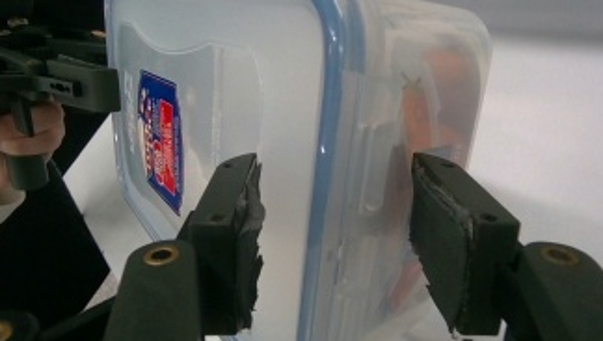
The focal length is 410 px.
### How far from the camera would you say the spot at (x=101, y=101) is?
Maybe 21.1 cm.

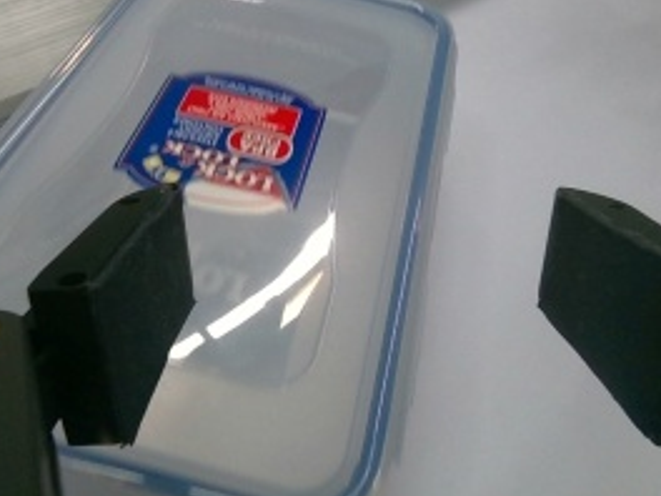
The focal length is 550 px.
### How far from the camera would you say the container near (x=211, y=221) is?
Maybe 14.7 cm.

